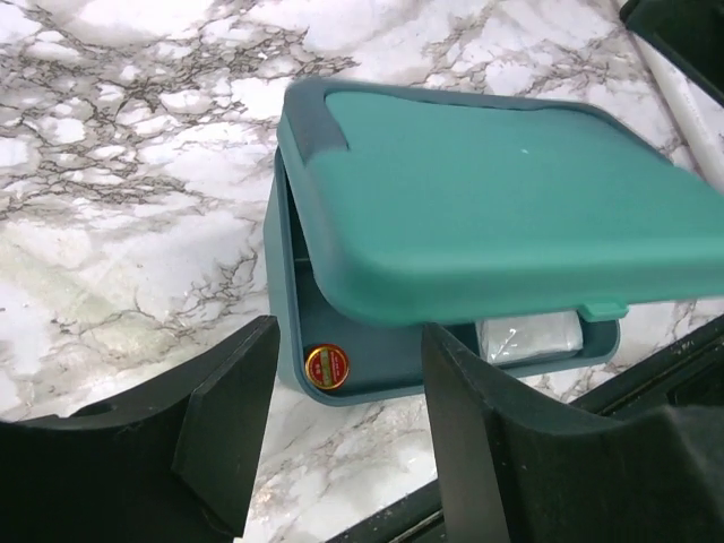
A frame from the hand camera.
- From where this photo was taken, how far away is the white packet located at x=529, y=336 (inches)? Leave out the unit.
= 10.9
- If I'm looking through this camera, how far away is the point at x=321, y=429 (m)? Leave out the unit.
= 0.344
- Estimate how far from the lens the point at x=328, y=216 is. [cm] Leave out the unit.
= 15.7
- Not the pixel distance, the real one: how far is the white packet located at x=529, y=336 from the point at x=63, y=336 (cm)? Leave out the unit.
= 31.4
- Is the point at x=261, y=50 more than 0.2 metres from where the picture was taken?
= Yes.
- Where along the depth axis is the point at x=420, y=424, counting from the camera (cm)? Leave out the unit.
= 36.9
